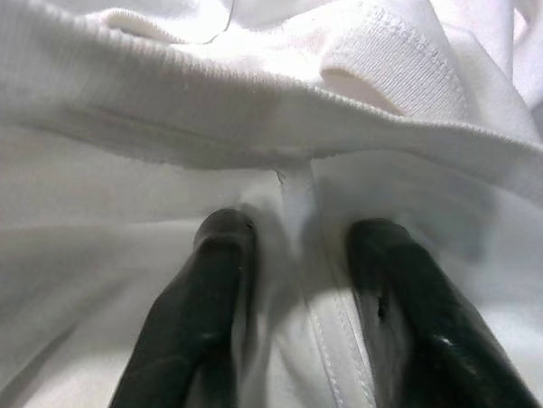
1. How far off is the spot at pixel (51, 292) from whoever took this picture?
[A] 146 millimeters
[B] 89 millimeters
[B] 89 millimeters
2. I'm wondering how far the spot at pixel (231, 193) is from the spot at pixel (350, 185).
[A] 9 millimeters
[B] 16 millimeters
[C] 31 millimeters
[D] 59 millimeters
[C] 31 millimeters
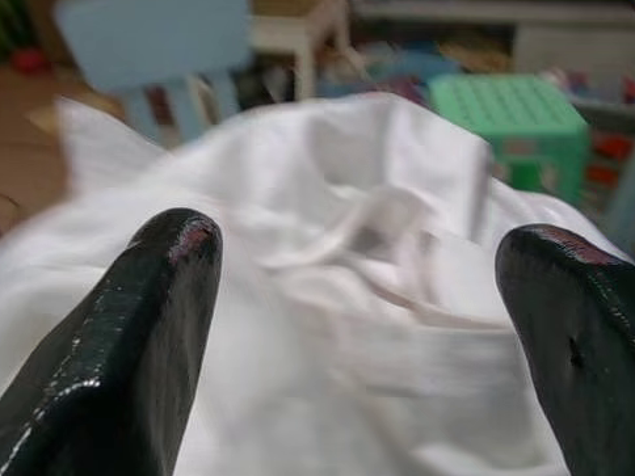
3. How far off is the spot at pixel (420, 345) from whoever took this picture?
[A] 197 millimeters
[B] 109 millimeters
[A] 197 millimeters
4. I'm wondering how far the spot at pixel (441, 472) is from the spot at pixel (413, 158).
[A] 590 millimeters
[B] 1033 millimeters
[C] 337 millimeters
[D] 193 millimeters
[D] 193 millimeters
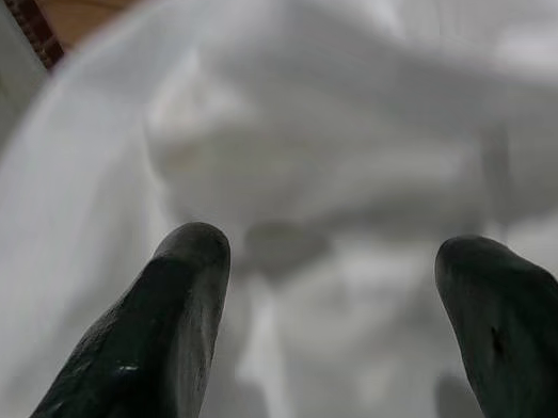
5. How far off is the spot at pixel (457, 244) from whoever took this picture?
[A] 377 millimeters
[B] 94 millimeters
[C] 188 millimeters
[B] 94 millimeters
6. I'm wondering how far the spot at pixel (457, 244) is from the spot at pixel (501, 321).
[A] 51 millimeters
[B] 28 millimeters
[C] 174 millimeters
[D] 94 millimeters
[B] 28 millimeters
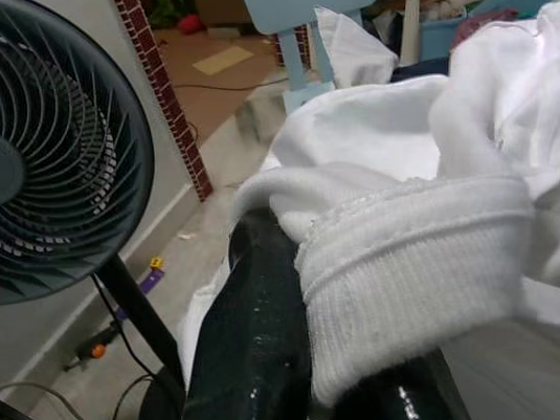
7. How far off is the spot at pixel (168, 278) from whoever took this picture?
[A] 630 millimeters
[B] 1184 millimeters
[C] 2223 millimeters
[B] 1184 millimeters
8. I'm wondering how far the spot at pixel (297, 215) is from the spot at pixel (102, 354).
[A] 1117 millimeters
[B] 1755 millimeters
[A] 1117 millimeters
